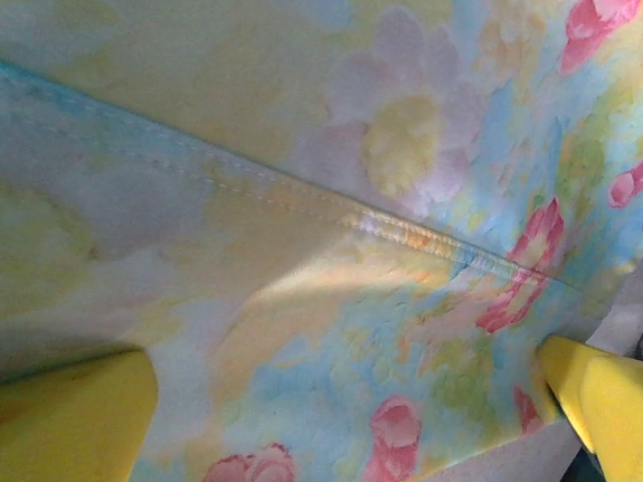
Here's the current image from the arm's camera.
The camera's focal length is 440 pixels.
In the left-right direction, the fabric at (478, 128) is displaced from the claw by 32 millimeters to the right.
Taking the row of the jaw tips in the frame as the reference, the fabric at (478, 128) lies above it.
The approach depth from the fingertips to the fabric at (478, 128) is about 55 millimeters.
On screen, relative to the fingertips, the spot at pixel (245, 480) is lower.
